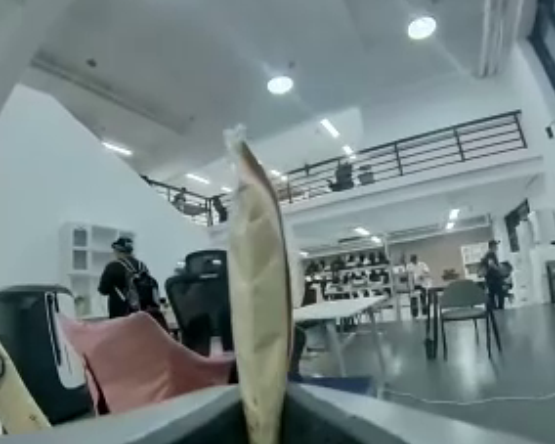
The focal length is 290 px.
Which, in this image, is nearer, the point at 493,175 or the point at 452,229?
the point at 493,175

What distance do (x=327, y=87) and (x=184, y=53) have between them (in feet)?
10.50

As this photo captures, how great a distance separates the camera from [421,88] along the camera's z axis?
582.0 cm

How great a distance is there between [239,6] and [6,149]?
433.0cm

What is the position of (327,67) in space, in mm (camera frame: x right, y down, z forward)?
(1081, -3352, 5992)

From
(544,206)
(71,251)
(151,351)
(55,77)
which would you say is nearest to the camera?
(151,351)

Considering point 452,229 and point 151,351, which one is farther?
point 452,229

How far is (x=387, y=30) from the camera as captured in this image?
5.02 meters

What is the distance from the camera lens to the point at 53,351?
1711mm

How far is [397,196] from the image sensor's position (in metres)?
5.52

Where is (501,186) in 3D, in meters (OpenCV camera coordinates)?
(4.264, -0.725, 4.861)

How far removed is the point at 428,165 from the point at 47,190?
625.8cm

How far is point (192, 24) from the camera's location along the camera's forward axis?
4861 millimetres

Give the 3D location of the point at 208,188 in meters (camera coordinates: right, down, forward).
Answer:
(-2.148, -1.046, 8.973)

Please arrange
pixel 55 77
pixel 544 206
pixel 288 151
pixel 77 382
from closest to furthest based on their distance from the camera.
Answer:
pixel 77 382 < pixel 544 206 < pixel 55 77 < pixel 288 151

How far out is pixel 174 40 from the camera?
5129 millimetres

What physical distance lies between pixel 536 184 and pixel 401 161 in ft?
8.80

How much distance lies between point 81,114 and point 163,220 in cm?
467.1

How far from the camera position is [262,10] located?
4.74 m

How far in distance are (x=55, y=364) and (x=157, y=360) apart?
1.45 meters

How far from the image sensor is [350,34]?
5.22 metres

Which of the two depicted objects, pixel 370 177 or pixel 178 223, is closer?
pixel 178 223

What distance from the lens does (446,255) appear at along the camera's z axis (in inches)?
249.52
